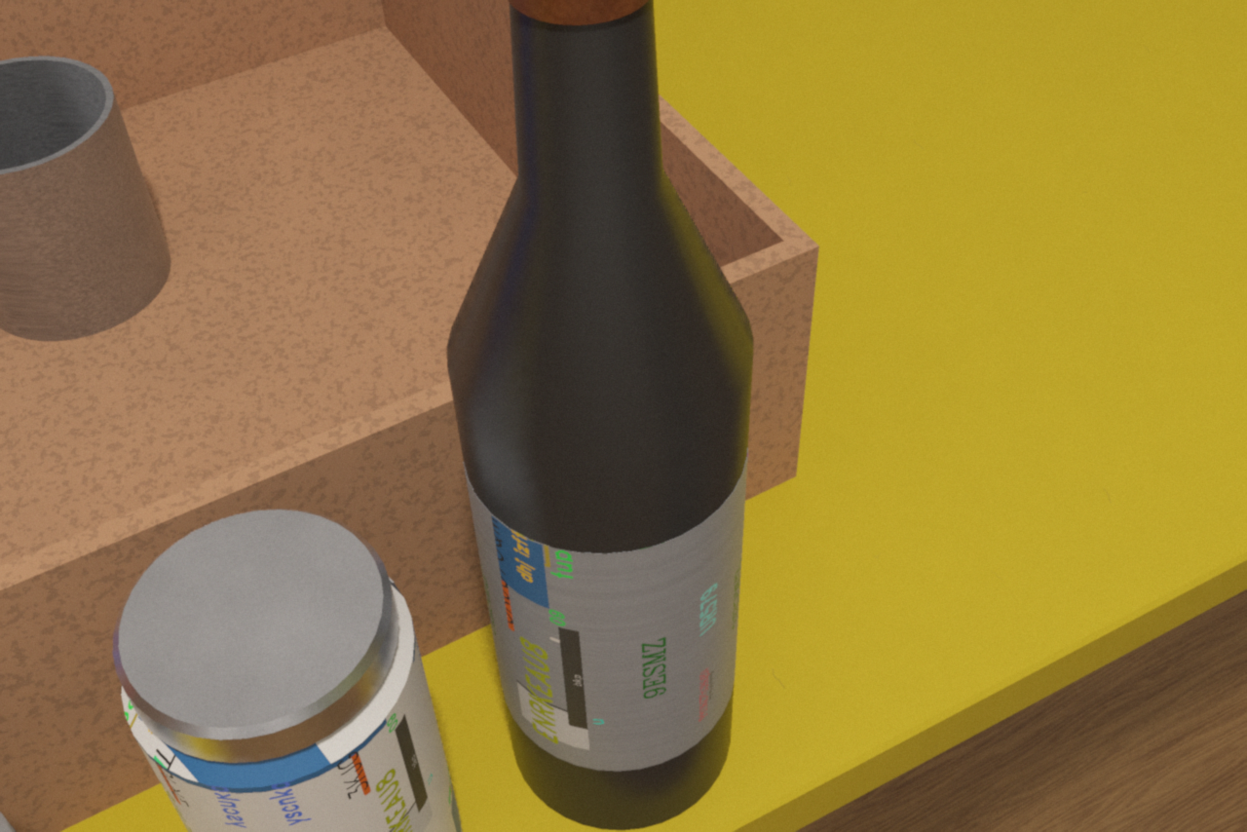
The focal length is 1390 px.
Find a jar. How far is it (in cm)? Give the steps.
Location: (282, 682)
Opposite edges: (130, 726), (420, 655)
Size in the image = sqrt((420 - 130)**2 + (726 - 655)**2) = 299 px
True size ~ 7.4 cm
Distance = focal length * true size / size in the image = 1390 * 7.4 / 299 = 34.4 cm
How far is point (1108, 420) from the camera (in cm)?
57.0
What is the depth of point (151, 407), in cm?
58.6
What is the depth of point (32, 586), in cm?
38.4
